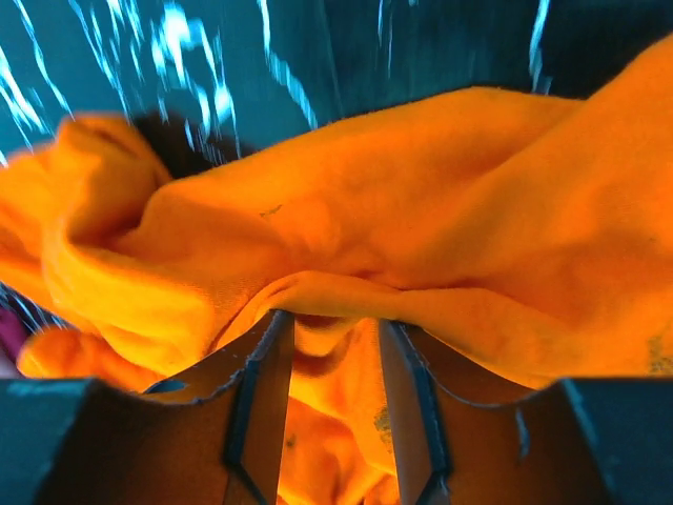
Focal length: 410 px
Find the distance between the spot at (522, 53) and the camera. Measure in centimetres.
10.0 centimetres

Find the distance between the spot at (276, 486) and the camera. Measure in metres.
0.105 metres

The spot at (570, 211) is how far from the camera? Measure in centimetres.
10.3 centimetres

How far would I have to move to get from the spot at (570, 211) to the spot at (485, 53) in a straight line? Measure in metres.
0.046 metres

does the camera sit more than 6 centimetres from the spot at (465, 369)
yes

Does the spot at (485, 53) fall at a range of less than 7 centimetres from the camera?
no

